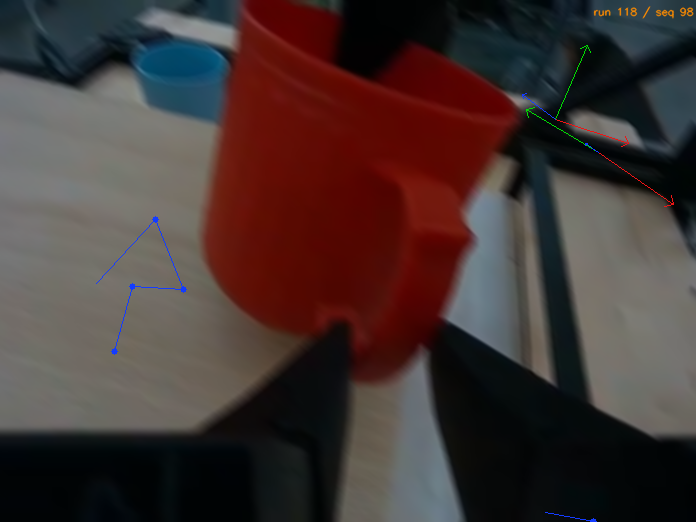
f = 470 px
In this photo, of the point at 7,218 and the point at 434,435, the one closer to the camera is the point at 434,435.
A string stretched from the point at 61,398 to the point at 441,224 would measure 140 mm.
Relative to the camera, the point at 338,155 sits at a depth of 115 mm.
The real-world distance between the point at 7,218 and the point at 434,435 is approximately 201 mm.
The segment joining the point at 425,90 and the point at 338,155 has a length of 78 mm.
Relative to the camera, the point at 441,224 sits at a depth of 97 mm.
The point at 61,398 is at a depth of 157 mm.
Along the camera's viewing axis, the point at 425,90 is 175 mm out.
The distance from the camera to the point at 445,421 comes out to 94 mm.
